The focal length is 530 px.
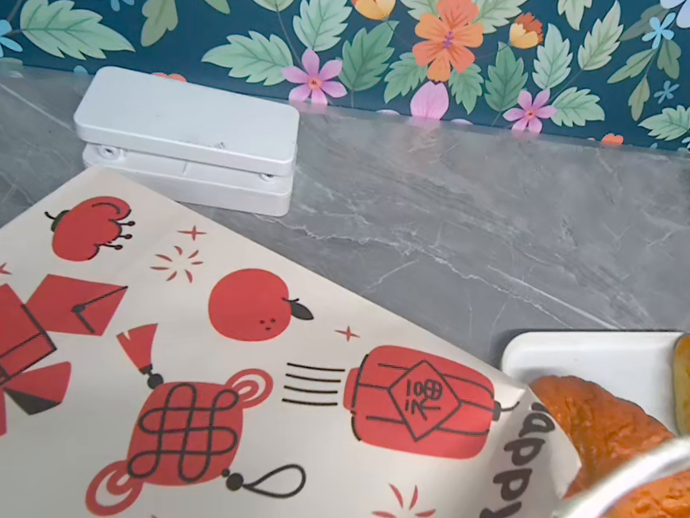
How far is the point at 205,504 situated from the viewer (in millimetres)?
209

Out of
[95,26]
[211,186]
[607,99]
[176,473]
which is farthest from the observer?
[607,99]

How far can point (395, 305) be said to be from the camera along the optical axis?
1.322 feet

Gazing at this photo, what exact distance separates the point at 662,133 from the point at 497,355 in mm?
441

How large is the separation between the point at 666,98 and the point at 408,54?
332 mm

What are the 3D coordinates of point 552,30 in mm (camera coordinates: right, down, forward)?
(216, -222, 522)

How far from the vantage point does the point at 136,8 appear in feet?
1.616

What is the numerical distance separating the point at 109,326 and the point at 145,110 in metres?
0.191

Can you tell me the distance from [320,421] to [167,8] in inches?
15.52

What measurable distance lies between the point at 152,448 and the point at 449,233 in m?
0.300

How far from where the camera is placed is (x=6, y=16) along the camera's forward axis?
49.3 centimetres

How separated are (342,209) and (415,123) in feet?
0.496

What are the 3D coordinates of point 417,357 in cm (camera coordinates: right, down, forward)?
(3.6, 4.4, 25.4)

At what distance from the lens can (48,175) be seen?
0.429m

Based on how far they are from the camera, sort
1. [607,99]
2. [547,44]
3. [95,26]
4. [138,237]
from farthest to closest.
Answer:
[607,99]
[547,44]
[95,26]
[138,237]

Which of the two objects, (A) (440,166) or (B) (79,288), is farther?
(A) (440,166)

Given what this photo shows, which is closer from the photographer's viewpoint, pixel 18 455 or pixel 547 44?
pixel 18 455

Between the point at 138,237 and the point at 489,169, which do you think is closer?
the point at 138,237

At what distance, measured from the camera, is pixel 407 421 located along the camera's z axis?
0.229 m

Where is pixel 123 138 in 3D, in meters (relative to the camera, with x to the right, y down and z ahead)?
(-0.142, -0.075, 0.397)

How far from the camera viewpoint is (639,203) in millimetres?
535

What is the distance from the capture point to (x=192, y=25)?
0.504m

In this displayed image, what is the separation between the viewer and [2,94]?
0.475 metres
